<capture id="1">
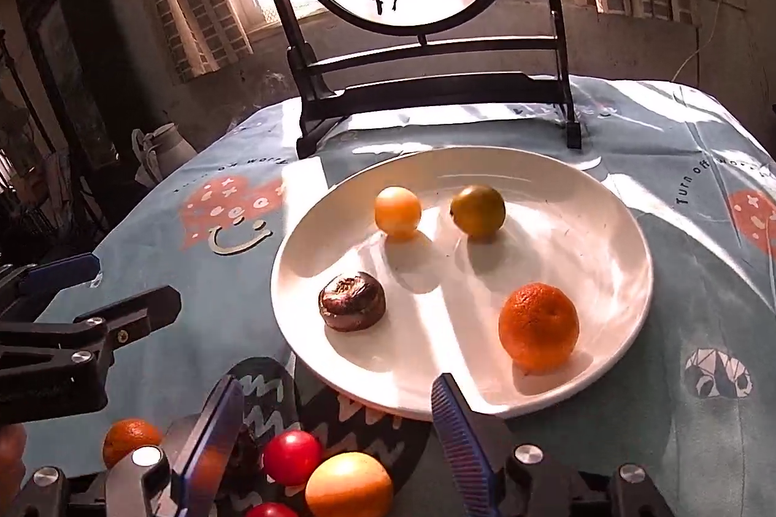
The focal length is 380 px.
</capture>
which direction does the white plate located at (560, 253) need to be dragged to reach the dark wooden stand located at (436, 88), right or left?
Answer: left
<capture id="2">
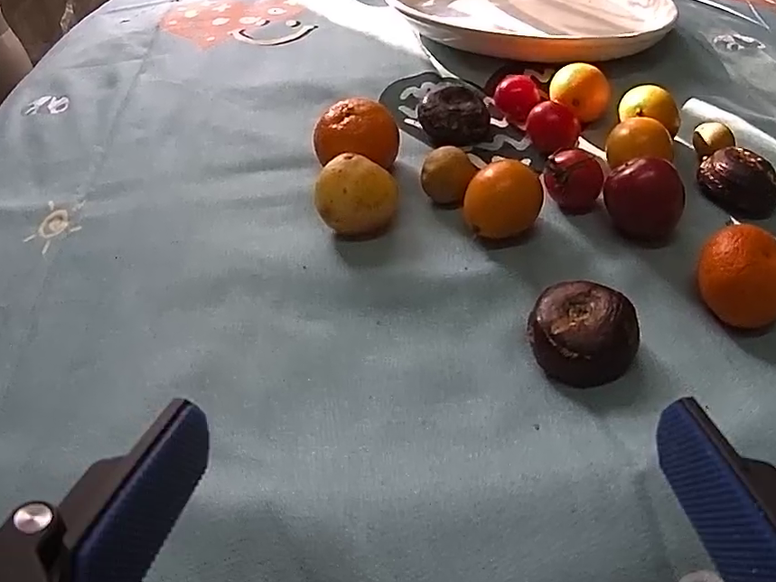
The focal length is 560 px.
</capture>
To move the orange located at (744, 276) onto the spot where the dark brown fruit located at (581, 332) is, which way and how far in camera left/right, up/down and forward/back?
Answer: left 7.2 centimeters / down 1.9 centimeters / back 0.5 centimeters
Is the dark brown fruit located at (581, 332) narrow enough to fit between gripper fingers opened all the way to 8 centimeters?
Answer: yes
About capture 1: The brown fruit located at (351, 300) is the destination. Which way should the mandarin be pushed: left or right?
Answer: left
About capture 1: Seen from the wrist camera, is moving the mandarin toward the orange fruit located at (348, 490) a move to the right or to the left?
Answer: left
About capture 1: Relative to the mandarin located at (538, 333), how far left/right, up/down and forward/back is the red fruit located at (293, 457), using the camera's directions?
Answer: left 12.0 centimeters / down 6.2 centimeters / forward 0.9 centimeters
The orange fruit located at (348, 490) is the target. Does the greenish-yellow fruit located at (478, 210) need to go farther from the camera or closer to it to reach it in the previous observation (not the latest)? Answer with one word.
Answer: closer
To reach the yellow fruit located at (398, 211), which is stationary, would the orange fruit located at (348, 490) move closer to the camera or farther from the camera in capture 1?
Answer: farther
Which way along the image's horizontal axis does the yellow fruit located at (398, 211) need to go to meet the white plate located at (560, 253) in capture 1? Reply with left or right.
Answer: right
